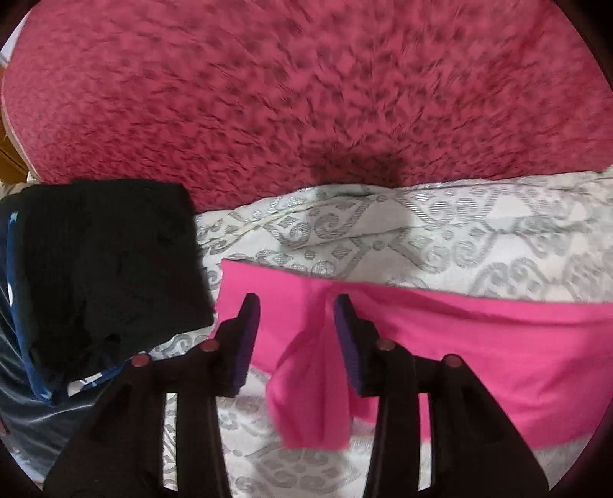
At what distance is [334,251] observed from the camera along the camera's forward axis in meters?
0.214

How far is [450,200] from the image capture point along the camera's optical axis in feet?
0.570

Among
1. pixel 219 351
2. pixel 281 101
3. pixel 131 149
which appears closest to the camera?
pixel 219 351

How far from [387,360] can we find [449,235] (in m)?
0.155

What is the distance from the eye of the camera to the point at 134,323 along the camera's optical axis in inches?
7.94

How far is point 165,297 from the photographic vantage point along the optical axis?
21.8 cm

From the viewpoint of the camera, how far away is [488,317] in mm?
143

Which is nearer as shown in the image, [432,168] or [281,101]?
[281,101]

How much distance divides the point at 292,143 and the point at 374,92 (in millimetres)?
83

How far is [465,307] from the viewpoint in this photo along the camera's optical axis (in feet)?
0.504

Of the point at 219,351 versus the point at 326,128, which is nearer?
the point at 219,351

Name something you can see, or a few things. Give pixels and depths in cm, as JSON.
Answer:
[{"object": "dark pink fuzzy blanket", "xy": [307, 96], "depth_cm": 15.0}, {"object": "pink pants", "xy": [479, 345], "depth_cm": 13.8}]

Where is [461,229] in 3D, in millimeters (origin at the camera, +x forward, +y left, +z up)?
(172, -146, 13)

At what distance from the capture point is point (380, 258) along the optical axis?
197 mm

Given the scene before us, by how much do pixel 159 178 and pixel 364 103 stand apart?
0.749 feet

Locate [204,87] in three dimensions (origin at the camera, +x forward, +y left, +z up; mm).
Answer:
(140, 70, 119)

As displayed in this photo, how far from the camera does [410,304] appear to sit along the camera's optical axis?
0.571 feet

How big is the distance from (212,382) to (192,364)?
0.034 ft
